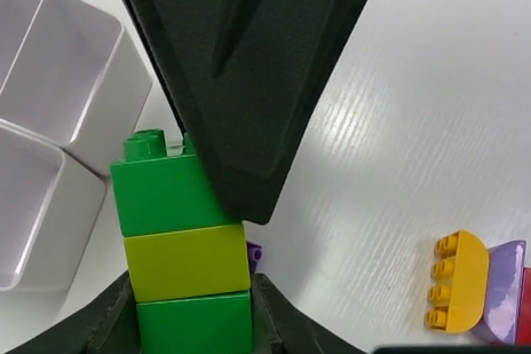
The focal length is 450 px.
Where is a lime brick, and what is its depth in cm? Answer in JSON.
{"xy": [192, 262], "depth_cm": 12.1}
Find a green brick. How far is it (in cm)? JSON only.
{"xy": [205, 325], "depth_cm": 12.6}
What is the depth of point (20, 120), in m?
0.29
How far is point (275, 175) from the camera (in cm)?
10.4
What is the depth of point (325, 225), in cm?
31.6
